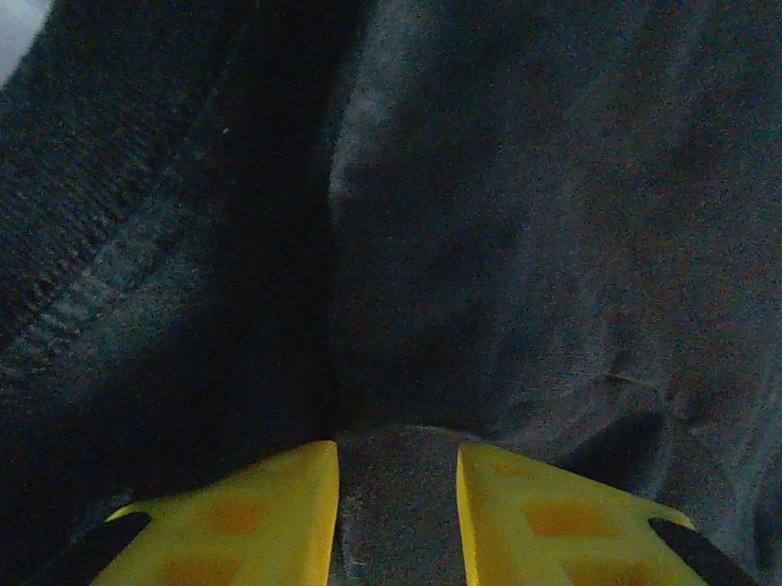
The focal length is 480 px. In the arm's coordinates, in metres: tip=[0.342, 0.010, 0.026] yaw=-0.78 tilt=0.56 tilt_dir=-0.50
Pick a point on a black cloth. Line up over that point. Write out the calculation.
Black cloth: at (295, 222)
Spot straight below the gripper: (380, 448)
Error right in the picture ≈ -0.014 m
Error up in the picture ≈ 0.048 m
Picture right, in the arm's axes = (cos(yaw), sin(yaw)) = (cos(-0.78), sin(-0.78)) = (0.711, -0.703)
Picture up, in the arm's axes = (-sin(yaw), cos(yaw)) = (0.703, 0.711)
Move = error right × picture right + error up × picture up = -0.014 × (0.711, -0.703) + 0.048 × (0.703, 0.711) = (0.024, 0.044) m
New position = tip + move = (0.342, 0.010) + (0.024, 0.044) = (0.366, 0.054) m
Length of the move = √(0.024² + 0.044²) = 0.050 m
Lined up already (within 0.02 m)? 0.050 ≥ 0.02, so no
